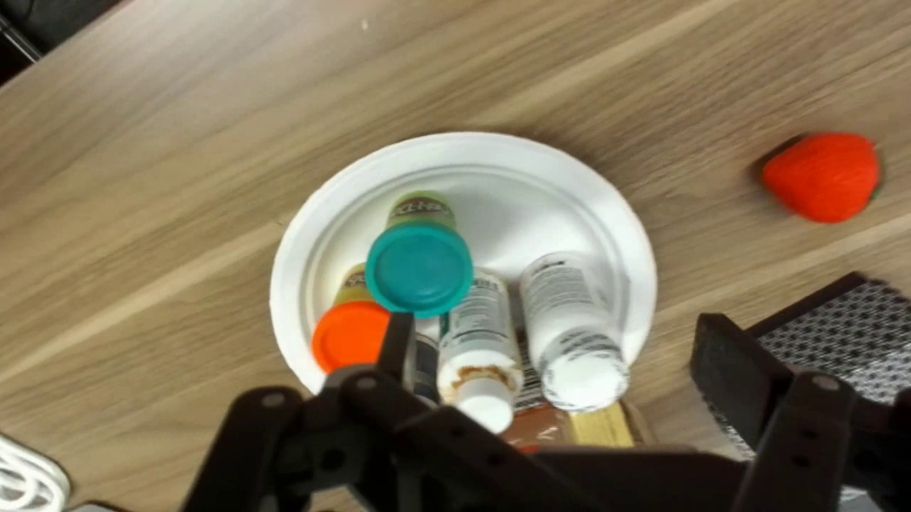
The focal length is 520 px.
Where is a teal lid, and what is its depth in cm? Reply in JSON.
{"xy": [418, 272], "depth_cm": 23.3}
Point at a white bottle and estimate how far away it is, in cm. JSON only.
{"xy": [564, 281], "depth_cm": 27.2}
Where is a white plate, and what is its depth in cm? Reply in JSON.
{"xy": [536, 205], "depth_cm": 28.5}
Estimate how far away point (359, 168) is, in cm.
25.4
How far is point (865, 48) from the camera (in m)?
0.246
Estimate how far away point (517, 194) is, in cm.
28.1
